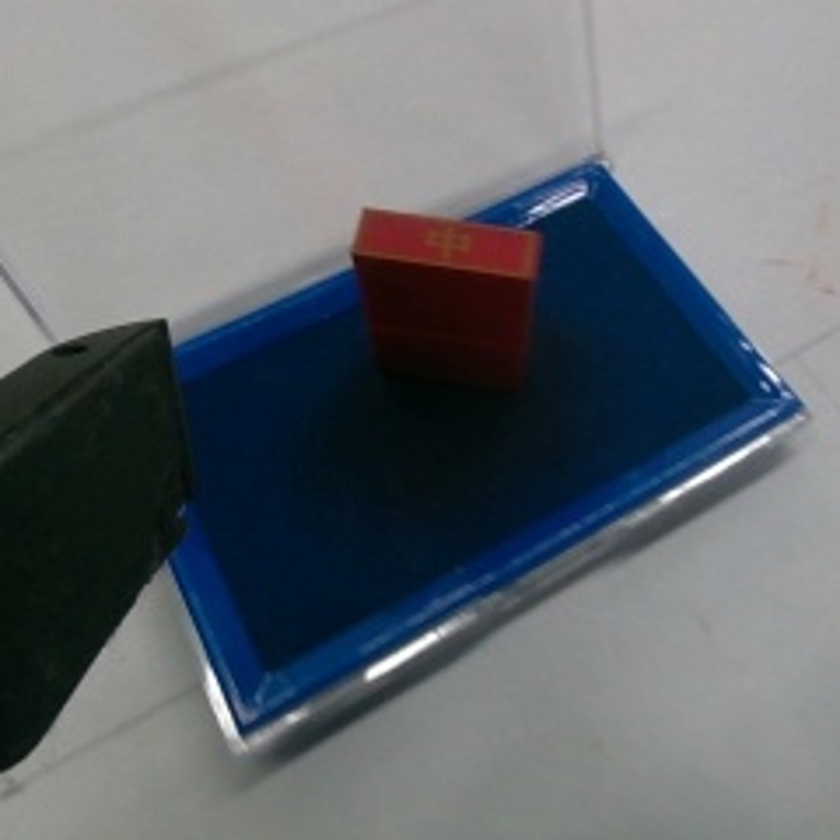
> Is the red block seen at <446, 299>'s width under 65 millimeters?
yep
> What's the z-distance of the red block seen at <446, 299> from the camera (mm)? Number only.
145
